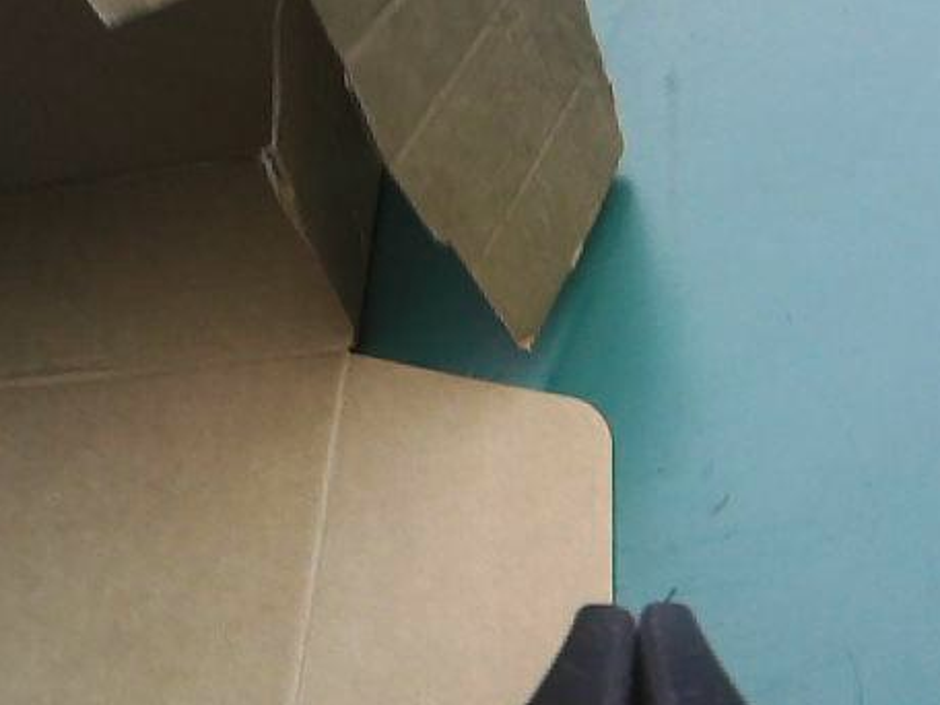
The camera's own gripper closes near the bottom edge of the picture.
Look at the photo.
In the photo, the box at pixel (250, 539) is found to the left of the gripper.
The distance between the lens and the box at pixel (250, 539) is three hundred thirty-seven millimetres.
